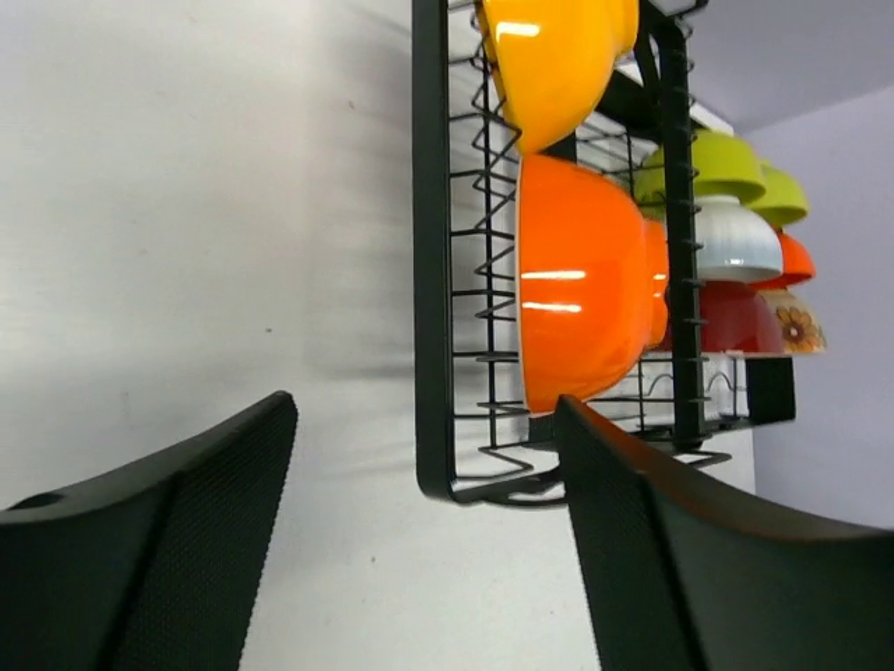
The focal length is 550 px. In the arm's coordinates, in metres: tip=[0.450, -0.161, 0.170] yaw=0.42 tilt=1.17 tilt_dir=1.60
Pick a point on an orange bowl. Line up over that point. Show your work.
Orange bowl: pixel (580, 299)
Where the gripper would land: (218, 404)
Offset right in the picture ≈ 0.074 m
Offset up in the picture ≈ 0.040 m
Picture right, in the arm's axes = (cos(yaw), sin(yaw)) = (cos(0.42), sin(0.42)) = (0.913, 0.408)
Picture up, in the arm's axes = (-sin(yaw), cos(yaw)) = (-0.408, 0.913)
Move = offset right × picture right + offset up × picture up = 0.074 × (0.913, 0.408) + 0.040 × (-0.408, 0.913) = (0.051, 0.067) m
Target = tip + move = (0.450, -0.161) + (0.051, 0.067) = (0.501, -0.094) m
Length of the move = √(0.051² + 0.067²) = 0.084 m
Lined up to begin with (within 0.02 m)? 0.084 ≥ 0.02, so no
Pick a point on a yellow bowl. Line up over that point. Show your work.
Yellow bowl: pixel (552, 58)
Where the gripper would land: (218, 404)
Offset right in the picture ≈ 0.062 m
Offset up in the picture ≈ 0.133 m
Picture right, in the arm's axes = (cos(yaw), sin(yaw)) = (cos(0.42), sin(0.42)) = (0.913, 0.408)
Picture up, in the arm's axes = (-sin(yaw), cos(yaw)) = (-0.408, 0.913)
Move = offset right × picture right + offset up × picture up = 0.062 × (0.913, 0.408) + 0.133 × (-0.408, 0.913) = (0.002, 0.147) m
Target = tip + move = (0.450, -0.161) + (0.002, 0.147) = (0.452, -0.014) m
Length of the move = √(0.002² + 0.147²) = 0.147 m
Lined up to begin with (within 0.02 m)? 0.147 ≥ 0.02, so no
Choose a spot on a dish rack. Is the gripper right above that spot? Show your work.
Dish rack: pixel (429, 252)
Where the gripper would land: (218, 404)
Offset right in the picture ≈ 0.028 m
Offset up in the picture ≈ 0.056 m
Picture right, in the arm's axes = (cos(yaw), sin(yaw)) = (cos(0.42), sin(0.42)) = (0.913, 0.408)
Picture up, in the arm's axes = (-sin(yaw), cos(yaw)) = (-0.408, 0.913)
Move = offset right × picture right + offset up × picture up = 0.028 × (0.913, 0.408) + 0.056 × (-0.408, 0.913) = (0.003, 0.063) m
Target = tip + move = (0.450, -0.161) + (0.003, 0.063) = (0.453, -0.098) m
Length of the move = √(0.003² + 0.063²) = 0.063 m
Lined up (within 0.02 m)? 0.063 ≥ 0.02, so no
